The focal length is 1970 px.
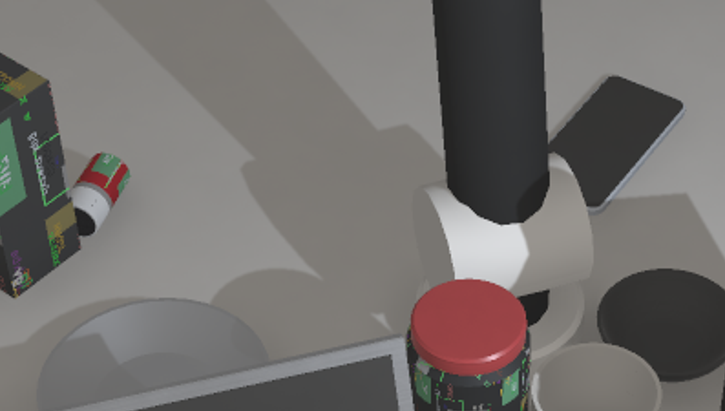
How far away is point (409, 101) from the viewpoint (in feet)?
5.298

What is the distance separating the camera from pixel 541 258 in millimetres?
1322

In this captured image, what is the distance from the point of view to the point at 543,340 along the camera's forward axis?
1.371 m

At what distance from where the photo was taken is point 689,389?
54.30 inches

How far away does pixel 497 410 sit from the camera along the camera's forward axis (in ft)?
4.087

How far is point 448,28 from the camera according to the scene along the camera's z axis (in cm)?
124.5

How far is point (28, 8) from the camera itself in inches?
67.66

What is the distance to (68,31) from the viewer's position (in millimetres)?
1693

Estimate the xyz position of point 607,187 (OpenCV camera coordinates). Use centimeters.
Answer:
(18.9, -1.4, 152.1)

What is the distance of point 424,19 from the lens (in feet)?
5.552
